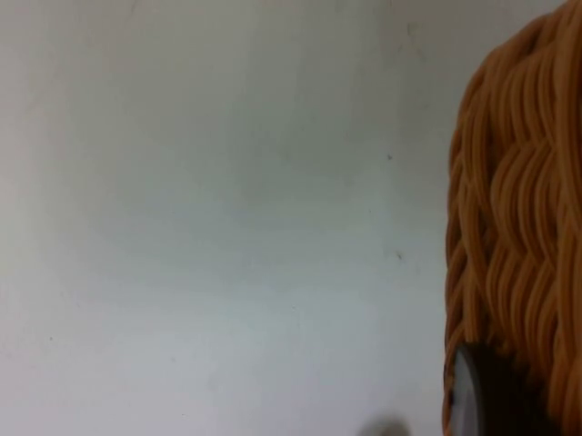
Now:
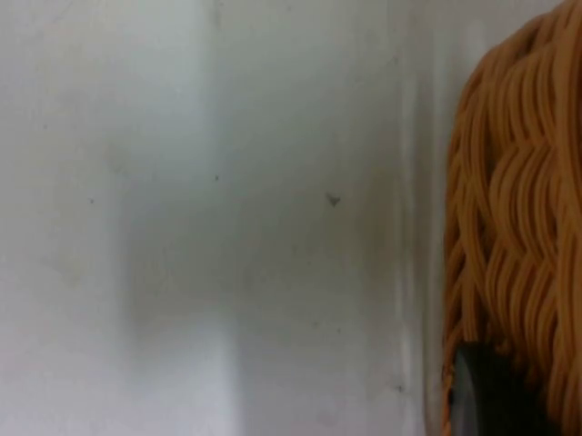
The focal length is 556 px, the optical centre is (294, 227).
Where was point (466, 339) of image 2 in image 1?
on the gripper
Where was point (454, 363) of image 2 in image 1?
on the gripper
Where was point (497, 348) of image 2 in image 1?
on the gripper
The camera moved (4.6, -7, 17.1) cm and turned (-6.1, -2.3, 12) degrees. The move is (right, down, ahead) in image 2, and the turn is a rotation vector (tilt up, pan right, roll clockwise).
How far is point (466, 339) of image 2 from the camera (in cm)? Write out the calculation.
Same point in image 1: it moves with the camera, so can't triangulate
Estimated depth ~ 12.6 cm
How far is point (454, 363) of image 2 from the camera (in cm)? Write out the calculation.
Same point in image 1: it moves with the camera, so can't triangulate
Estimated depth ~ 12.8 cm
